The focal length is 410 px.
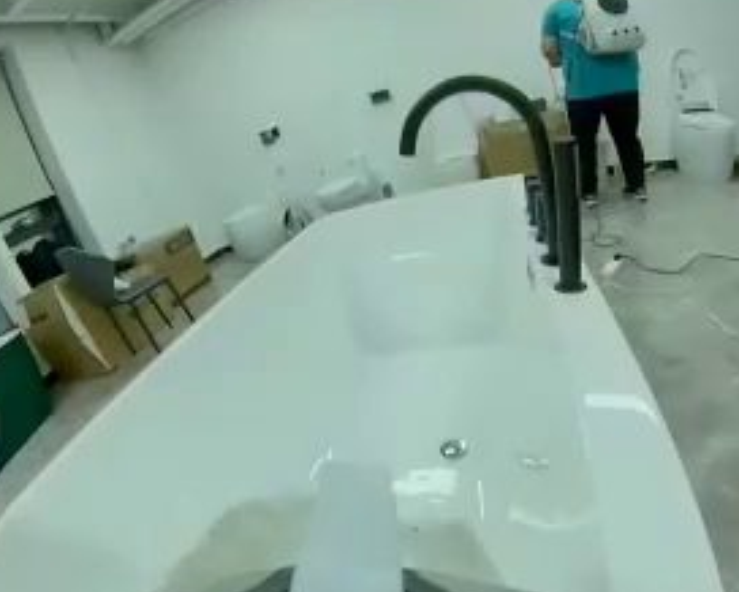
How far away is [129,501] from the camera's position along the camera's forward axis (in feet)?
1.744

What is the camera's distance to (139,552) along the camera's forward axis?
20.07 inches

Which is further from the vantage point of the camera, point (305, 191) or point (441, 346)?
point (305, 191)

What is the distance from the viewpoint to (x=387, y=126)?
137.78 inches

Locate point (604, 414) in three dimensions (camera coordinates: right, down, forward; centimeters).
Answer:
(19.5, 9.2, 30.4)

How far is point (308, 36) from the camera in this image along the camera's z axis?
328.2 centimetres

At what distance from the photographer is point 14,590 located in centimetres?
32.6

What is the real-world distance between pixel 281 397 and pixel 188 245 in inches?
105.85

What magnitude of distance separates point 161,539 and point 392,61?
3623mm

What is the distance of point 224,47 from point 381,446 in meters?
3.816

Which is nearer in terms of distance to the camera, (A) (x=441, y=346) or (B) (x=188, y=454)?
(B) (x=188, y=454)

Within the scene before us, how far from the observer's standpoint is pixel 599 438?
0.929 ft

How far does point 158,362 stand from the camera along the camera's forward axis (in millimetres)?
687

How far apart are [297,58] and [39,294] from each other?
8.988ft

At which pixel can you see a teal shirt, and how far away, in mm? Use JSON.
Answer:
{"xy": [588, 58], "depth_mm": 2155}

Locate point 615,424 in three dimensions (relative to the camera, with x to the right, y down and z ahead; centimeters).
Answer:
(19.8, 9.7, 29.1)

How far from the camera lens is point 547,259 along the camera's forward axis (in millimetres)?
603

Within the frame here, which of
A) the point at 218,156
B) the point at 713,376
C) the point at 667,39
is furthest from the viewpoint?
the point at 218,156
